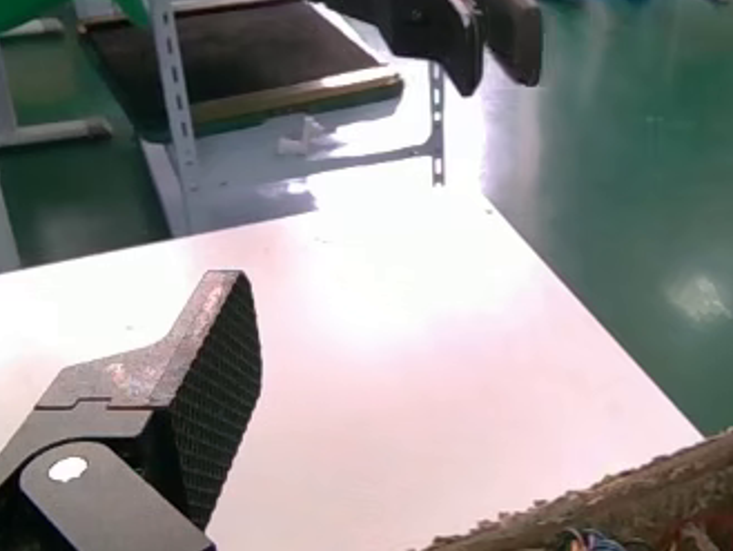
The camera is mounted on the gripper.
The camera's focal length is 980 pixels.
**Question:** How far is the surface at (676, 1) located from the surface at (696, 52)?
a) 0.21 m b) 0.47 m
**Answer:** b

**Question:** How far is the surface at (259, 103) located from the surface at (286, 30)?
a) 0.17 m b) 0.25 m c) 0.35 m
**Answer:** c

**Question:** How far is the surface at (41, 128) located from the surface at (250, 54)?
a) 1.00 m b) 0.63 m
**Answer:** a

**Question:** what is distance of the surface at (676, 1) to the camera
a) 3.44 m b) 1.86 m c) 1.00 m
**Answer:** a

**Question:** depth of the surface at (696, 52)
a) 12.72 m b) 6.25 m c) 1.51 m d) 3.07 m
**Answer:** d

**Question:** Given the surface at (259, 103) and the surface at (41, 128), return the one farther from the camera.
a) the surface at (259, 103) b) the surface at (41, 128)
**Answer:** b

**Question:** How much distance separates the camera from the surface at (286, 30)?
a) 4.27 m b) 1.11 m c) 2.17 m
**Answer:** c

